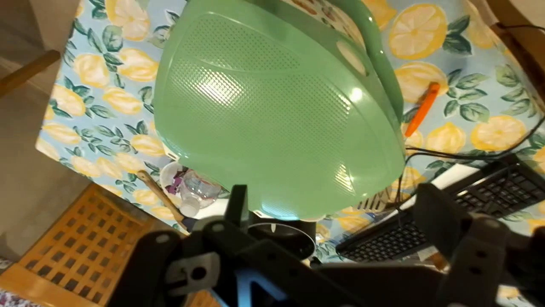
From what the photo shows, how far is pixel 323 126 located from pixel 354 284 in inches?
8.80

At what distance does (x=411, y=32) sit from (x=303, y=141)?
0.269 m

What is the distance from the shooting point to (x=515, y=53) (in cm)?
64.1

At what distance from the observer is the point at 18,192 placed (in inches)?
58.60

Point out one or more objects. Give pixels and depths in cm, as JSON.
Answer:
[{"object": "green lid", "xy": [273, 114], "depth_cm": 30.0}, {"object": "keyboard", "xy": [391, 238], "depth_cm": 70.4}]

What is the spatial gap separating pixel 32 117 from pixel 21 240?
0.651 meters

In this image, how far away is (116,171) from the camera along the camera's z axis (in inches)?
32.94

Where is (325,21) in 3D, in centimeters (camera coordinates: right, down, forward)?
(5.5, -14.4, 33.8)

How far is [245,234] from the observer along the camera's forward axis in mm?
111

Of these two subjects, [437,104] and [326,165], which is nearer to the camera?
[326,165]

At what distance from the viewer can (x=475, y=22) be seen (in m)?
0.421

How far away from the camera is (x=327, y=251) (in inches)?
32.77

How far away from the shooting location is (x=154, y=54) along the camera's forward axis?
1.835 feet

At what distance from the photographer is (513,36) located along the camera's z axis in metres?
0.667

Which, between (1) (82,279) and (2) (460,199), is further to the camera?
(1) (82,279)

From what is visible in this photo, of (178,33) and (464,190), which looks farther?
(464,190)

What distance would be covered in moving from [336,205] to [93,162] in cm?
71.9

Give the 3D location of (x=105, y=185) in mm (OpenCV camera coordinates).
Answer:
(-489, 87, 903)
